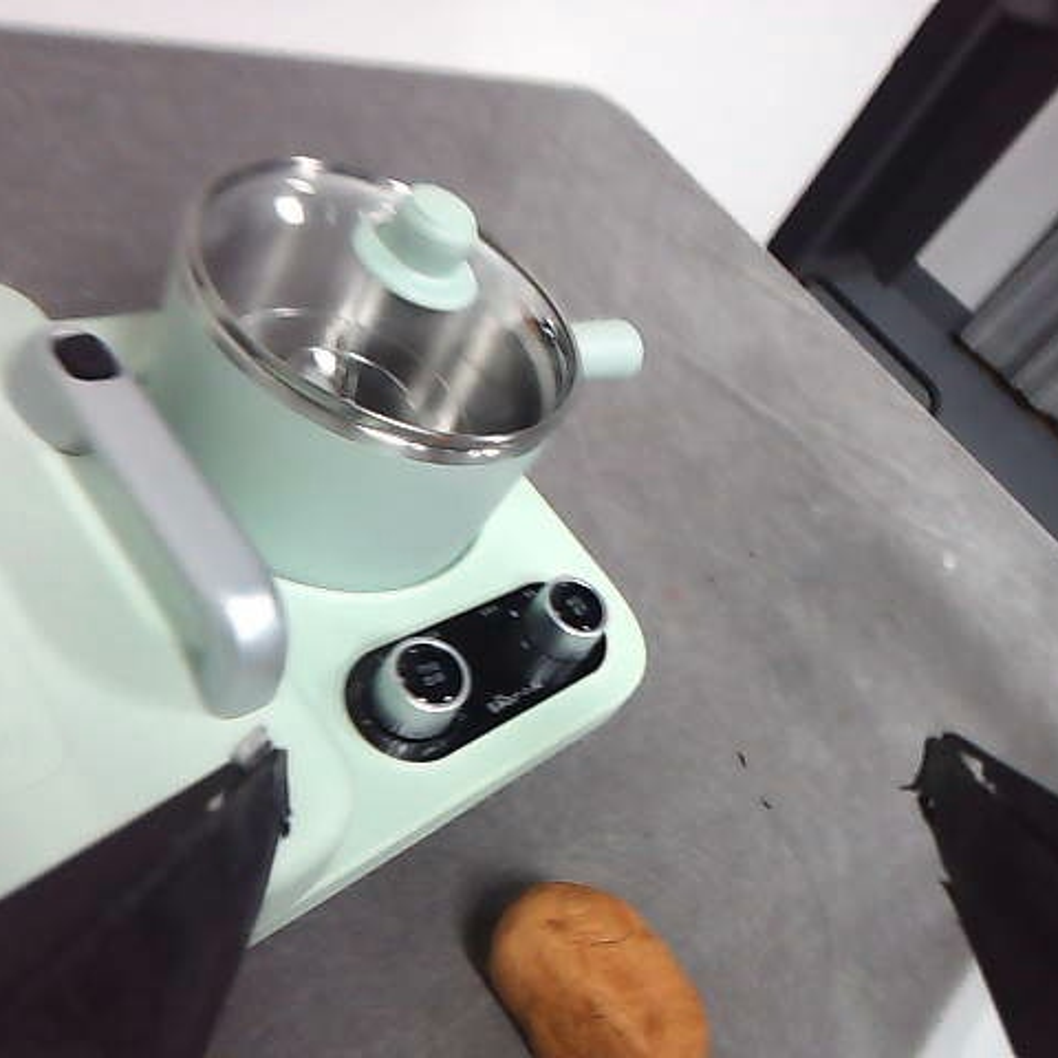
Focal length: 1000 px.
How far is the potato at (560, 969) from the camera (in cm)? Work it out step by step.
Actual span: about 7.5 cm
Edge pixels: (488, 969), (684, 969)
Apparent span = 684 - 488 = 196 px
Depth = focal length * actual span / apparent span = 1000 * 7.5 / 196 = 38.3 cm
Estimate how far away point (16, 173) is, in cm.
54.1
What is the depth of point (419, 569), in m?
0.41
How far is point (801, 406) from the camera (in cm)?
83.4
